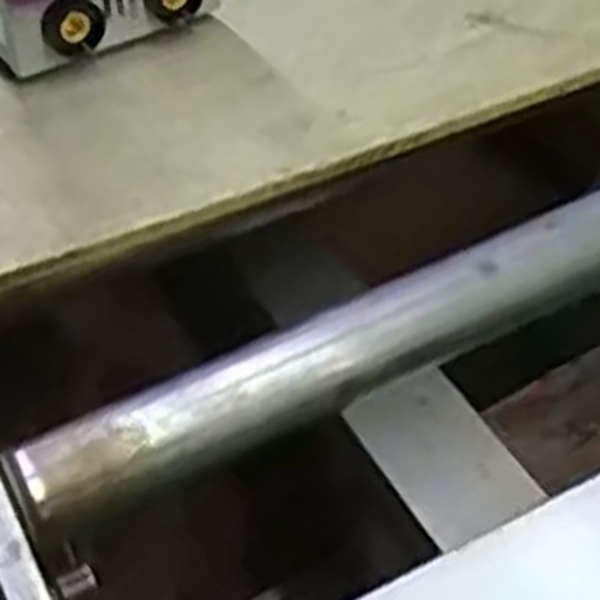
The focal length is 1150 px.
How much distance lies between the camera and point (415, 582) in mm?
473

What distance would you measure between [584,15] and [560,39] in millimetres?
29

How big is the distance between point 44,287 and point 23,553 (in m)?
0.181

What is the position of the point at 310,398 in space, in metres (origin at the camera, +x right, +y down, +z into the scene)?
(0.005, 0.048, 0.587)

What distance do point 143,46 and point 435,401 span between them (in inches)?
12.69

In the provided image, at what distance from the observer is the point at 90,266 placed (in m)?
0.631

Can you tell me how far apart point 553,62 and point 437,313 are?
8.42 inches

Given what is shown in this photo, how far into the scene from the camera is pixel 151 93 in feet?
2.379

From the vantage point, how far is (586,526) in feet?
1.593

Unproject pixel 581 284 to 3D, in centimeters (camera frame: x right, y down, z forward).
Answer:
(15.6, -0.9, 65.1)

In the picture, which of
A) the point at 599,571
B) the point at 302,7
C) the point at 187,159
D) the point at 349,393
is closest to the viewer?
the point at 599,571

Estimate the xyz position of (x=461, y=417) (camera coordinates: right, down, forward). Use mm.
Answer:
(114, 82, 840)

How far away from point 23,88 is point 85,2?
0.069 meters

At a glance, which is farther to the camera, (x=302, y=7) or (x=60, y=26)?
(x=302, y=7)

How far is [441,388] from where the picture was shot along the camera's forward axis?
83.7 centimetres

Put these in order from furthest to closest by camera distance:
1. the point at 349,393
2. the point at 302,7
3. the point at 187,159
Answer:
the point at 302,7 > the point at 187,159 > the point at 349,393

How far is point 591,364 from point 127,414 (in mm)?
647

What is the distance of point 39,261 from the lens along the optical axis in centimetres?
60.9

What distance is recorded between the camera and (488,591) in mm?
468

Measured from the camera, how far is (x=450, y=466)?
839 millimetres

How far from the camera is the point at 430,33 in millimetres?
790

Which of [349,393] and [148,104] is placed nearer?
[349,393]

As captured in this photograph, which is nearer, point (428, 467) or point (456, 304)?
point (456, 304)
